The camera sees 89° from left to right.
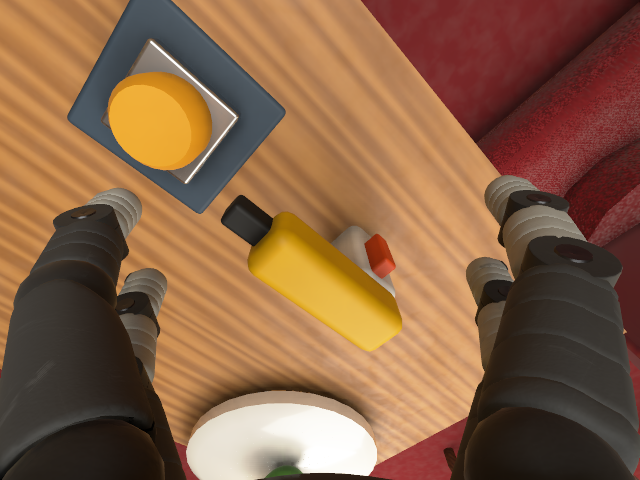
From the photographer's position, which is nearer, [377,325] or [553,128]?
[377,325]

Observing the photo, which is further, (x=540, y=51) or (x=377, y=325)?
(x=540, y=51)

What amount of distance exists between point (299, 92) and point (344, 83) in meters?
0.042

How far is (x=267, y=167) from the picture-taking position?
0.336 metres

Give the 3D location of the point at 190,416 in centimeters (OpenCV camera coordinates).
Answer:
(-21.5, 29.3, 54.5)

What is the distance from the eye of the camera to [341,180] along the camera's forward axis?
345mm

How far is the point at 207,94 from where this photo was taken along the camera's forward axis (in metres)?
0.283

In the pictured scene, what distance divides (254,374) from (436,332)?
0.902 ft

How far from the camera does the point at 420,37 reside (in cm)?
89.8

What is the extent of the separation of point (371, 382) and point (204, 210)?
0.362 m

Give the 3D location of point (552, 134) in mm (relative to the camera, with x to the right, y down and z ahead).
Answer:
(599, -272, 845)

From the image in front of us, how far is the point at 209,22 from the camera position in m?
0.273

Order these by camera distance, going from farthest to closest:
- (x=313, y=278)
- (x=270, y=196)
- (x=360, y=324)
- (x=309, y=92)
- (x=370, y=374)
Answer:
(x=370, y=374), (x=270, y=196), (x=309, y=92), (x=360, y=324), (x=313, y=278)

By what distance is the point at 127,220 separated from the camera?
0.114 metres

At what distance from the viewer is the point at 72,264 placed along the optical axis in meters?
0.075

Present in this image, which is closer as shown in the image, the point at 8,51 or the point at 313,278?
the point at 313,278

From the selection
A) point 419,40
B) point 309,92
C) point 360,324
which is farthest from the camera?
point 419,40

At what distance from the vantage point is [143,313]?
118 millimetres

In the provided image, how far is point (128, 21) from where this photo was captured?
269mm

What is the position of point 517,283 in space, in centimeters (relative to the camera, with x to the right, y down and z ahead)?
(4.3, 1.0, 7.2)

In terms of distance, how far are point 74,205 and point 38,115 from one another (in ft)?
0.300

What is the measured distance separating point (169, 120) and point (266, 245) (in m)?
0.128

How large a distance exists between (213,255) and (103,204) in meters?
0.288
